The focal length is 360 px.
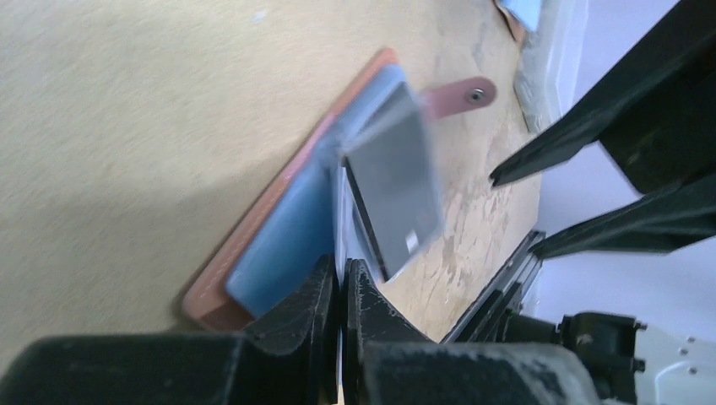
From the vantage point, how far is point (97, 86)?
0.092 metres

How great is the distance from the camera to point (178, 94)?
4.30 inches

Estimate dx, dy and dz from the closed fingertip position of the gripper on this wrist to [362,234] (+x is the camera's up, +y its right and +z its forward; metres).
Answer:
(0.010, 0.007, 0.027)

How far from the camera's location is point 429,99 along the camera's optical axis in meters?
0.239

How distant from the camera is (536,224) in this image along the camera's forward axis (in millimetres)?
698

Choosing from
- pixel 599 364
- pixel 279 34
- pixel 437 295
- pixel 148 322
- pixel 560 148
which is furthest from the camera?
pixel 599 364

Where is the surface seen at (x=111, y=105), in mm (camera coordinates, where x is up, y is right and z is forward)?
(27, -67, 95)

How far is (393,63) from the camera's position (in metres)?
0.201

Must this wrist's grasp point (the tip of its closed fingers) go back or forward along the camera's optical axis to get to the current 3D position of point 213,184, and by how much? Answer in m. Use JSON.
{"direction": "back", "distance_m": 0.026}

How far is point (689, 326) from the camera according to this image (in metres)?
0.587

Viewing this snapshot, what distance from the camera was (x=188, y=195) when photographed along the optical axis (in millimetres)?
116

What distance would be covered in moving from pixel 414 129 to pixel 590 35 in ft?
1.905

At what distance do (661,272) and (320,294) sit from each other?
714 millimetres

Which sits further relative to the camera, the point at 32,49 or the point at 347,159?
the point at 347,159

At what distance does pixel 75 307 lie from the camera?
0.310ft

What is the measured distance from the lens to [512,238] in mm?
504

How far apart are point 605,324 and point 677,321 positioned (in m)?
0.332

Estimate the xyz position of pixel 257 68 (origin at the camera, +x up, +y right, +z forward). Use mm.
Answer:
(50, -38, 131)

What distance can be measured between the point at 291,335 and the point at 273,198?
3.07 inches

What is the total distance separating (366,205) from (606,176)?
0.603m

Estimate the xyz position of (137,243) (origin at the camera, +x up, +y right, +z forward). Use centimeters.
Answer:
(-1.1, -6.6, 10.5)

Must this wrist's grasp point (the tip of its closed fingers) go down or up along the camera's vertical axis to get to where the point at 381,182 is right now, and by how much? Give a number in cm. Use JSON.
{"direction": "up", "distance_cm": 3.5}

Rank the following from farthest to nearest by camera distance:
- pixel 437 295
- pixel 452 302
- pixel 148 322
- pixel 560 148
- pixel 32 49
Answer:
pixel 452 302
pixel 437 295
pixel 560 148
pixel 148 322
pixel 32 49

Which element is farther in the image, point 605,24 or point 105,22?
point 605,24

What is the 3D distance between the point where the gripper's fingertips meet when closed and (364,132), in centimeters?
6.0

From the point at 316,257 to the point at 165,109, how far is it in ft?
0.259
